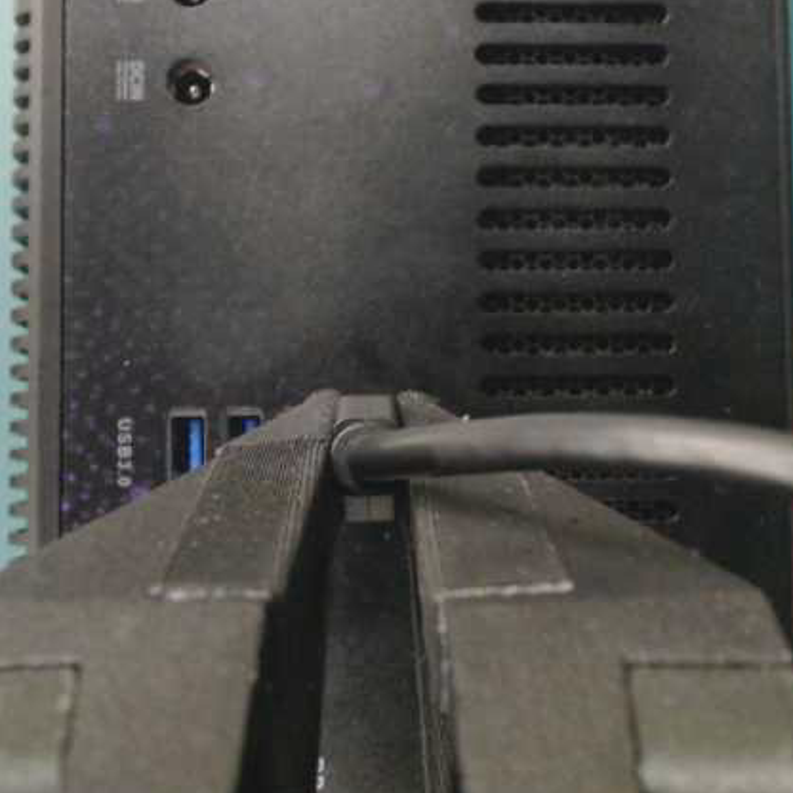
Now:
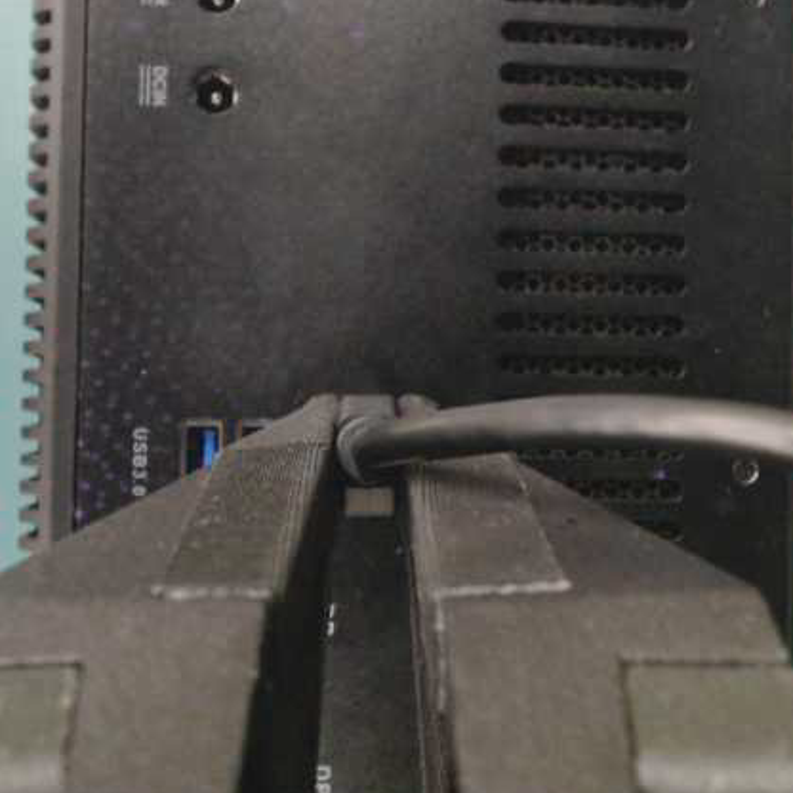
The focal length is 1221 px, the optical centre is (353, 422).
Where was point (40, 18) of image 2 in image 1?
[21, 19]
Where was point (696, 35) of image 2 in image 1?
[674, 8]
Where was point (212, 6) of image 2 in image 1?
[187, 1]
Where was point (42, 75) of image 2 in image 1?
[23, 75]
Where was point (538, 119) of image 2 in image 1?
[516, 98]
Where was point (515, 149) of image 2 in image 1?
[494, 129]
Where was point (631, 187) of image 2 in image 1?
[614, 163]
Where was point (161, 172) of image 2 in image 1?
[139, 165]
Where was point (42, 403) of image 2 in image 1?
[29, 397]
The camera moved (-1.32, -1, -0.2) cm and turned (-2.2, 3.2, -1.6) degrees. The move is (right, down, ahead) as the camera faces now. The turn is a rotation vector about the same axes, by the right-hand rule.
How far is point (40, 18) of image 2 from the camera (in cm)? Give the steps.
In image 1: (21, 19)
Lens distortion: small
Without the rotation = (21, 19) rotated by (2.2, -3.2, 1.6) degrees = (-46, -51)
Parallax in x = -46 - 40 = -86 px
Pixels from centre = -46 - 353 = -399 px
Depth = (focal length · move right - pixels from centre · move ahead) / parallax = (1221 · (-1.32) - (-399) · (-0.2)) / (-86) = (-1611.72 - 79.8) / (-86) = -1691.52 / (-86) = 19.7 cm
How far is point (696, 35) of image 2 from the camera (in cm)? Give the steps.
In image 1: (674, 8)
Lens distortion: small
Without the rotation = (674, 8) rotated by (2.2, -3.2, 1.6) degrees = (618, -31)
Parallax in x = 618 - 696 = -78 px
Pixels from centre = 618 - 353 = 265 px
Depth = (focal length · move right - pixels from centre · move ahead) / parallax = (1221 · (-1.32) - 265 · (-0.2)) / (-78) = (-1611.72 - (-53)) / (-78) = -1558.72 / (-78) = 20.0 cm
